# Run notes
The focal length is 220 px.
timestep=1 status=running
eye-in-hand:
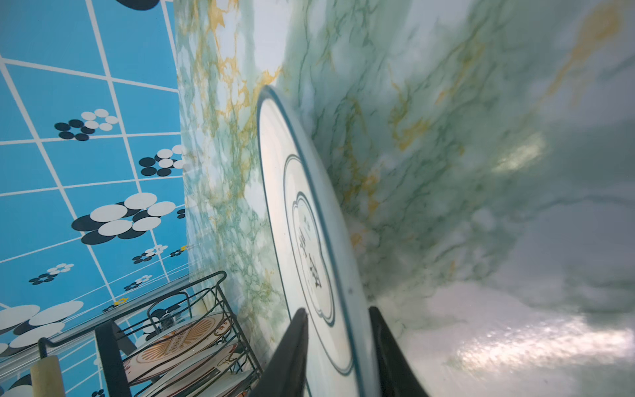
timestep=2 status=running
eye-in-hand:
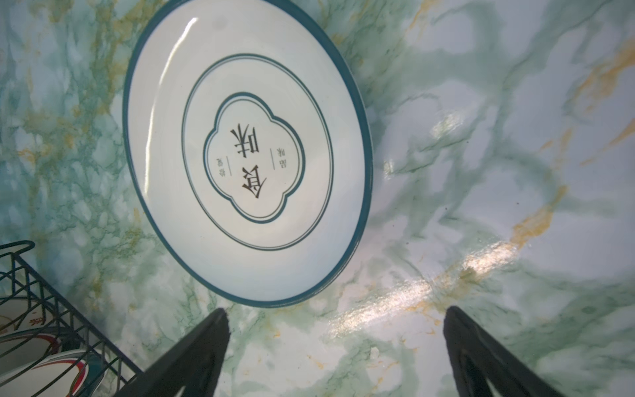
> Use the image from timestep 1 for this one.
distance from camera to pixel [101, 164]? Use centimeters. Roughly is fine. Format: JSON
{"result_cm": 38}
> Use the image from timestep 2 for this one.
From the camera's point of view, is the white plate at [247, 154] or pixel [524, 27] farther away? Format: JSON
{"result": "white plate at [247, 154]"}
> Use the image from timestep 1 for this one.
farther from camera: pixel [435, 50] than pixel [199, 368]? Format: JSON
{"result": false}
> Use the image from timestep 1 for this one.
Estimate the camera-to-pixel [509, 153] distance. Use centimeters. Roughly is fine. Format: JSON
{"result_cm": 8}
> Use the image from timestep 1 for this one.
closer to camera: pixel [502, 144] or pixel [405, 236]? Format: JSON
{"result": "pixel [502, 144]"}
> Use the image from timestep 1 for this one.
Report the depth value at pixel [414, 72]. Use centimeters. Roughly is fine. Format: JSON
{"result_cm": 9}
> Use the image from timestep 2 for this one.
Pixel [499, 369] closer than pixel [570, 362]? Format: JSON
{"result": true}
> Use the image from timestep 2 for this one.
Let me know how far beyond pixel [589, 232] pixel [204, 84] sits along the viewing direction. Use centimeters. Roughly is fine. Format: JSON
{"result_cm": 3}
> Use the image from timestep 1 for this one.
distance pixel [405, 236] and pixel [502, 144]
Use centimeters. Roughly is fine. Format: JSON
{"result_cm": 6}
